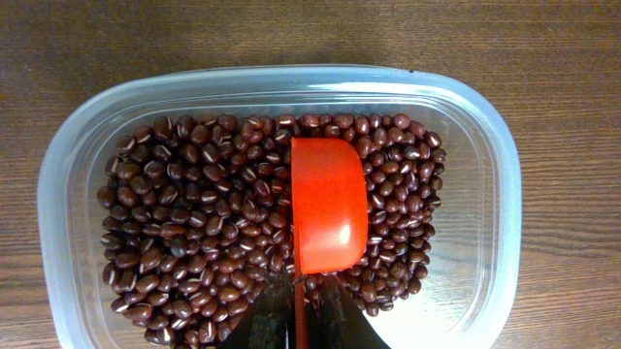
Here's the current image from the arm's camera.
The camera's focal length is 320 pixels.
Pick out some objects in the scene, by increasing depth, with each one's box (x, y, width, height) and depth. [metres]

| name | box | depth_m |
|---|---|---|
| dark red bean | [116, 136, 21, 19] | 0.108 |
| dark red bean | [97, 186, 19, 23] | 0.108 |
| dark red bean | [114, 250, 26, 19] | 0.110 |
| dark red bean | [153, 116, 20, 24] | 0.111 |
| dark red bean | [123, 303, 29, 18] | 0.112 |
| dark red bean | [147, 291, 23, 15] | 0.113 |
| dark red bean | [172, 299, 20, 20] | 0.116 |
| dark red bean | [198, 320, 19, 23] | 0.122 |
| dark red bean | [300, 113, 20, 15] | 0.126 |
| dark red bean | [334, 113, 19, 16] | 0.130 |
| dark red bean | [354, 115, 16, 21] | 0.132 |
| dark red bean | [355, 136, 17, 23] | 0.133 |
| dark red bean | [424, 132, 17, 16] | 0.133 |
| dark red bean | [360, 283, 16, 19] | 0.142 |
| dark red bean | [366, 302, 13, 15] | 0.144 |
| dark red bean | [408, 278, 13, 17] | 0.150 |
| dark red bean | [413, 265, 15, 15] | 0.151 |
| clear plastic container | [38, 65, 483, 284] | 0.198 |

